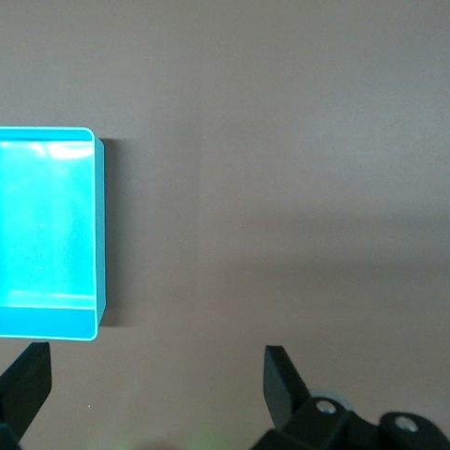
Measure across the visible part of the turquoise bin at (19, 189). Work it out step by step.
Actual span ≈ 32.2 cm
Edges: (15, 127), (18, 337)
Span in the image = √((18 − 15)² + (337 − 127)²) = 210 px
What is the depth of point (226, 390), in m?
0.673
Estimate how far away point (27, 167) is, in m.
0.618
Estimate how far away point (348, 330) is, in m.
0.651
